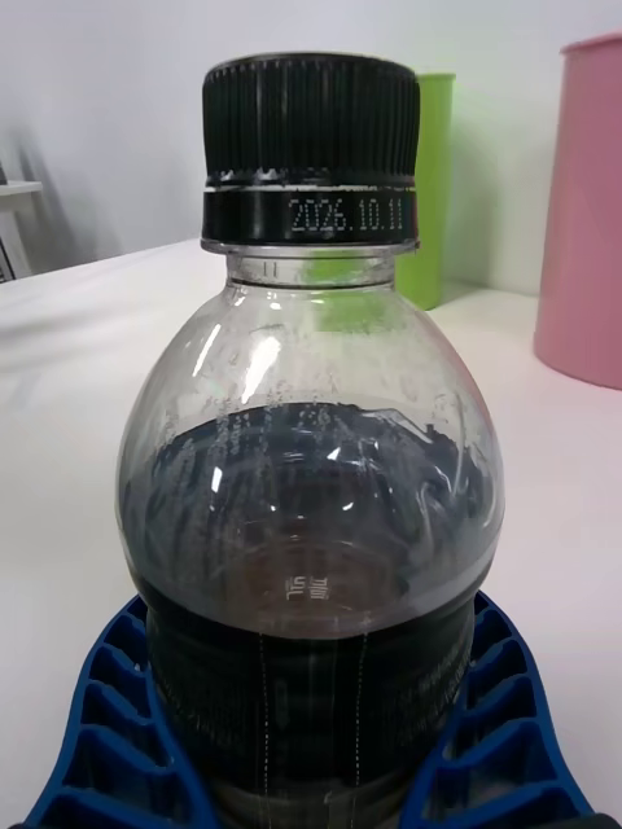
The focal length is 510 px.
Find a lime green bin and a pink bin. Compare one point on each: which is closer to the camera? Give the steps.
Lime green bin: pixel (420, 277), depth: about 54.1 cm
Pink bin: pixel (579, 315), depth: about 37.6 cm
Comparison: 37.6 < 54.1
Answer: pink bin
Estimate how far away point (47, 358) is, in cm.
55.6
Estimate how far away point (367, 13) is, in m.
0.59
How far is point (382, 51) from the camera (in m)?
0.59
